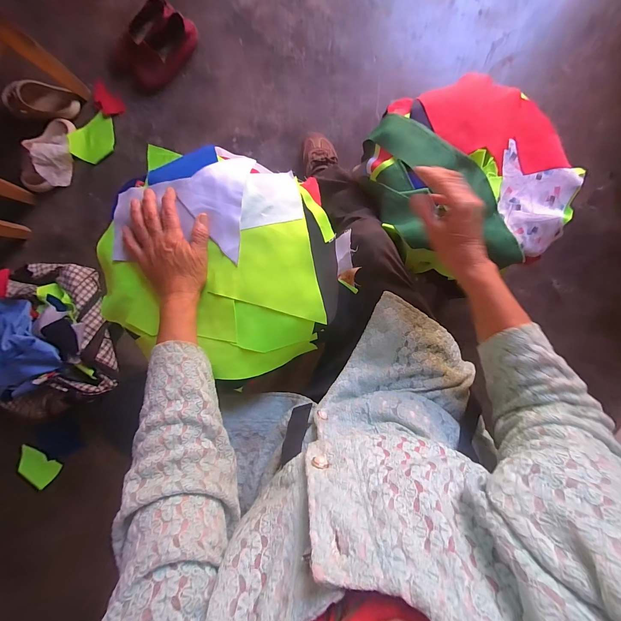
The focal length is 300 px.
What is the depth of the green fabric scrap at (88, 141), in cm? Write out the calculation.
Edges: (69, 151), (113, 120)
Real span ≈ 16.1 cm
Apparent span = sqrt((113 - 69)^2 + (151 - 120)^2) = 54 px
Distance from the camera = focal length * real span / apparent span = 300 * 16.1 / 54 = 89.4 cm
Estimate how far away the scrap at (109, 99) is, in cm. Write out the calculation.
Edges: (94, 85), (123, 112)
Real span ≈ 12.0 cm
Apparent span = sqrt((123 - 94)^2 + (112 - 85)^2) = 40 px
Distance from the camera = focal length * real span / apparent span = 300 * 12.0 / 40 = 90.0 cm
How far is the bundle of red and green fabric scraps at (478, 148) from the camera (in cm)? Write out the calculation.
Edges: (426, 91), (519, 264)
Real span ≈ 35.2 cm
Apparent span = sqrt((519 - 426)^2 + (264 - 91)^2) = 196 px
Distance from the camera = focal length * real span / apparent span = 300 * 35.2 / 196 = 53.9 cm
